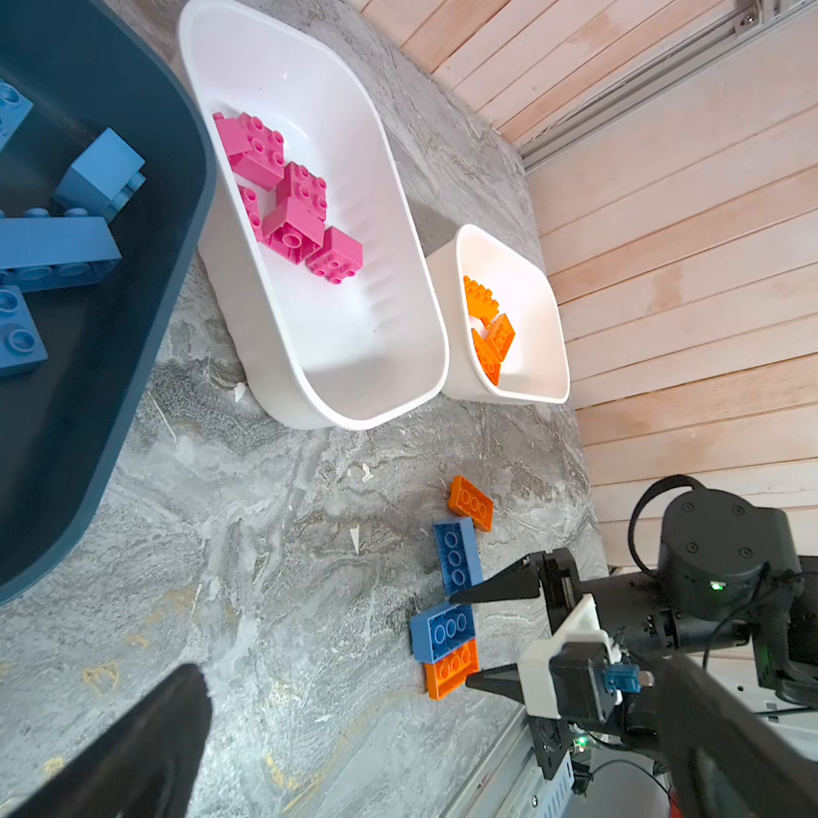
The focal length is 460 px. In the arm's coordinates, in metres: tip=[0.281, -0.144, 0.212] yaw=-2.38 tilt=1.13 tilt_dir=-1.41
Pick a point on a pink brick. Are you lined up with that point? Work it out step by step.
Pink brick: at (337, 260)
Where the gripper would land if lowered straight down: (93, 649)
Offset right in the picture: about 0.090 m
Offset up in the picture: about 0.245 m
Picture right, in the arm's axes = (cos(yaw), sin(yaw)) = (cos(-2.38), sin(-2.38)) = (-0.724, -0.690)
Picture up, in the arm's axes = (-sin(yaw), cos(yaw)) = (0.690, -0.724)
Move = offset right * picture right + offset up * picture up = 0.090 * (-0.724, -0.690) + 0.245 * (0.690, -0.724) = (0.104, -0.239) m
New position = tip + move = (0.281, -0.144) + (0.104, -0.239) = (0.385, -0.383) m
Distance to move = sqrt(0.104^2 + (-0.239)^2) = 0.261 m
Lined up (within 0.02 m)? 0.261 >= 0.02, so no
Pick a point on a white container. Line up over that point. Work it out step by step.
White container: at (342, 350)
Where the gripper would land if lowered straight down: (93, 649)
Offset right in the picture: about 0.125 m
Offset up in the picture: about 0.200 m
Picture right, in the arm's axes = (cos(yaw), sin(yaw)) = (cos(-2.38), sin(-2.38)) = (-0.724, -0.690)
Picture up, in the arm's axes = (-sin(yaw), cos(yaw)) = (0.690, -0.724)
Move = offset right * picture right + offset up * picture up = 0.125 * (-0.724, -0.690) + 0.200 * (0.690, -0.724) = (0.047, -0.231) m
New position = tip + move = (0.281, -0.144) + (0.047, -0.231) = (0.328, -0.375) m
Distance to move = sqrt(0.047^2 + (-0.231)^2) = 0.236 m
Lined up already (within 0.02 m)? 0.236 >= 0.02, so no
